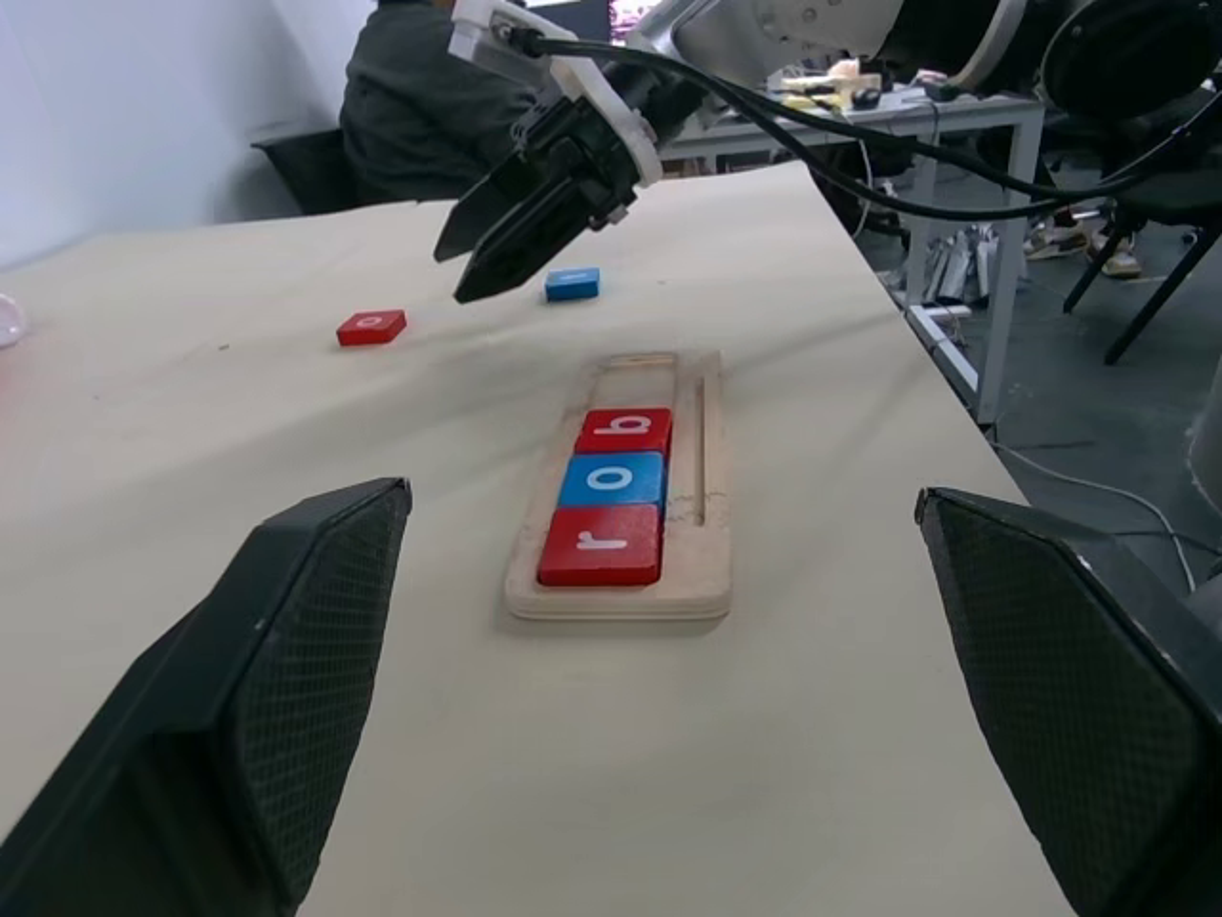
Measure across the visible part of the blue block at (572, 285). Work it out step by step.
Physical size ≈ 2.9 cm
Edge pixels: (545, 285), (600, 285)
Size in pixels = 600 - 545 = 55 px
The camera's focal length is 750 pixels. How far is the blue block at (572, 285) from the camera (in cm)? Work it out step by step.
Depth = focal length * physical size / size in pixels = 750 * 2.9 / 55 = 39.5 cm
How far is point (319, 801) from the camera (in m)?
0.070
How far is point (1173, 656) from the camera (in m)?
0.059
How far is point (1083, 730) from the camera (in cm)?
6.7
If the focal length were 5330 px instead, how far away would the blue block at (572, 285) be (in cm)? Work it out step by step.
Depth = focal length * physical size / size in pixels = 5330 * 2.9 / 55 = 281.0 cm
